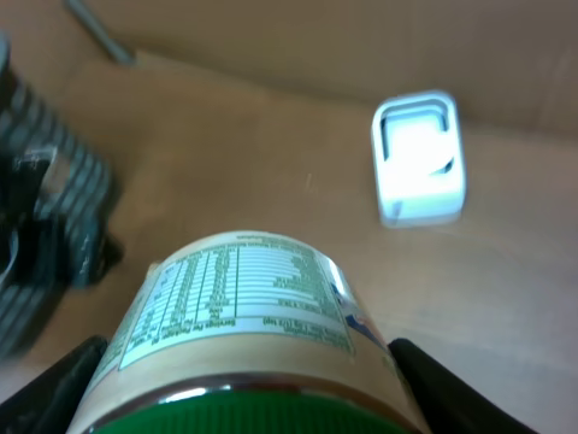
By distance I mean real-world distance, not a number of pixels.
How much is the distance from the point at column 388, row 275 to the point at column 489, row 238? A rough figure will do.
approx 0.12 m
The point at column 101, row 34 or the point at column 495, row 189: which one is nearer the camera?
Looks like the point at column 495, row 189.
Camera distance of the point at column 217, row 103? A rough figure will do.
Maybe 0.67 m.
which one is more distant the point at column 306, row 144 or the point at column 388, row 275
The farther one is the point at column 306, row 144.
The point at column 489, row 238 and the point at column 245, row 365: which one is nearer to the camera?
the point at column 245, row 365
